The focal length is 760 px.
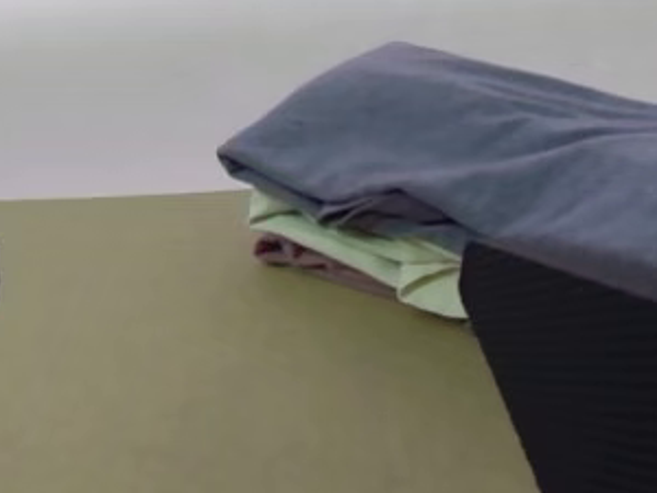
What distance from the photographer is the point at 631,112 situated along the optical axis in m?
0.38

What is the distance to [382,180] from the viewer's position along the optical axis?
37.7cm

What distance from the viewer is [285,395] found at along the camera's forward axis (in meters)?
0.34

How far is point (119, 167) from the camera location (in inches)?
26.03

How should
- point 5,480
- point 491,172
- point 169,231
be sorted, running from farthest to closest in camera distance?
point 169,231 → point 491,172 → point 5,480

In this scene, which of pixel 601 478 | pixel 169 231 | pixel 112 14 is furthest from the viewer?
pixel 112 14

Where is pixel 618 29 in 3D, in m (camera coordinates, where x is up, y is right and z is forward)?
(0.181, 0.266, 0.623)

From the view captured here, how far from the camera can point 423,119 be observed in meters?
0.41

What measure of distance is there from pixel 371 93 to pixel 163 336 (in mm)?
185

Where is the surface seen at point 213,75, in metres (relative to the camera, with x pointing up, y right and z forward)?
(0.146, -0.098, 0.628)

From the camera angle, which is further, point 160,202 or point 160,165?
point 160,165

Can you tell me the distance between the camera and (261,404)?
1.096ft

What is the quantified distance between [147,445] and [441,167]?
0.19 meters

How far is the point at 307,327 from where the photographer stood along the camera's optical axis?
39.0cm

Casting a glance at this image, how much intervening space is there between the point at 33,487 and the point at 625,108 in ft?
1.13

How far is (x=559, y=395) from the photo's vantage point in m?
0.09

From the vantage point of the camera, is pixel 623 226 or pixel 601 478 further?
pixel 623 226

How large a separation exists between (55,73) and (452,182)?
1.386 feet

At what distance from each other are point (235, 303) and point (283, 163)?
0.08m

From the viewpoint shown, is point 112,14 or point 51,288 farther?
point 112,14

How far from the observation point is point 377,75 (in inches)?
17.60

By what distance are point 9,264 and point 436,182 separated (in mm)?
290

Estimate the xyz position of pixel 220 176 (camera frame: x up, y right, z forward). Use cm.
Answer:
(6.2, -9.6, 66.5)
